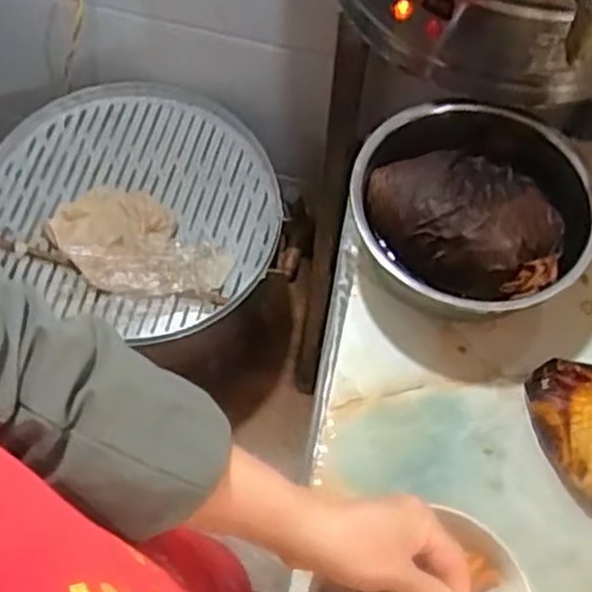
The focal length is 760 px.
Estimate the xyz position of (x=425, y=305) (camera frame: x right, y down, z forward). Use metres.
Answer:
(0.117, 0.010, 0.690)

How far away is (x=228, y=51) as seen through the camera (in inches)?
48.21

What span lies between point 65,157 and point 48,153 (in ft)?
0.096

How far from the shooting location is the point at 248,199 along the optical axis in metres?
1.232

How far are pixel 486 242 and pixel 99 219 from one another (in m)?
0.718

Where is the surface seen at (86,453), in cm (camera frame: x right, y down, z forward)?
(-10.7, 8.1, 38.3)

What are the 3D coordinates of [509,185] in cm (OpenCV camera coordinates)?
(18.2, -9.2, 66.5)

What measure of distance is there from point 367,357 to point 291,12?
2.126 feet

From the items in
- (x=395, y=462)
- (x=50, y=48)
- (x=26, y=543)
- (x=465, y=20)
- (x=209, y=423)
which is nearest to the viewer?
(x=26, y=543)

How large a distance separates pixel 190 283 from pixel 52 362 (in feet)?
2.469

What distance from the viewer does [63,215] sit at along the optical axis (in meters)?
1.161

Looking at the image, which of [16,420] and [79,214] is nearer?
[16,420]

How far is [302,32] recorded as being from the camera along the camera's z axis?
1151mm

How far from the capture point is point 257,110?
1293 millimetres

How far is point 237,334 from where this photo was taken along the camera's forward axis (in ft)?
4.770

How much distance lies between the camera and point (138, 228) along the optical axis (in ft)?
3.860

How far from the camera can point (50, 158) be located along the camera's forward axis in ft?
4.156

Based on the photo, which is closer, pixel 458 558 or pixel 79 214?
pixel 458 558

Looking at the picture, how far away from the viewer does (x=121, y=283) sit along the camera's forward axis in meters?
1.131

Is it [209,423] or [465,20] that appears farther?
[465,20]

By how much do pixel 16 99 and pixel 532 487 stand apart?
1250 millimetres

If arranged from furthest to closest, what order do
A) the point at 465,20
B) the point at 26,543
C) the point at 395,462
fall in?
the point at 465,20, the point at 395,462, the point at 26,543

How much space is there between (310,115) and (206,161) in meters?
0.181
